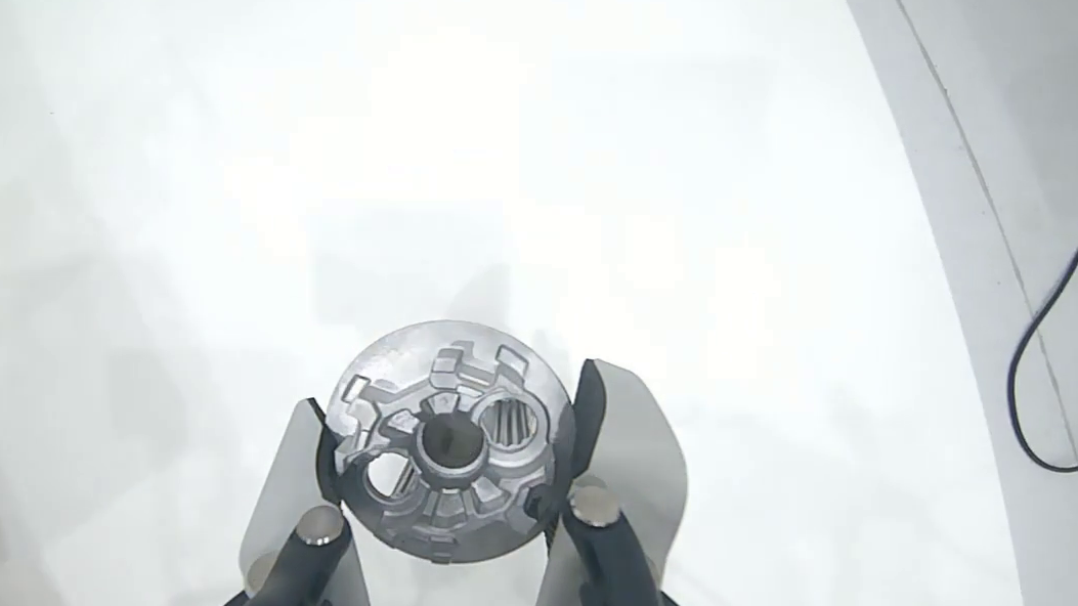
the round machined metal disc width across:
5.1 centimetres.
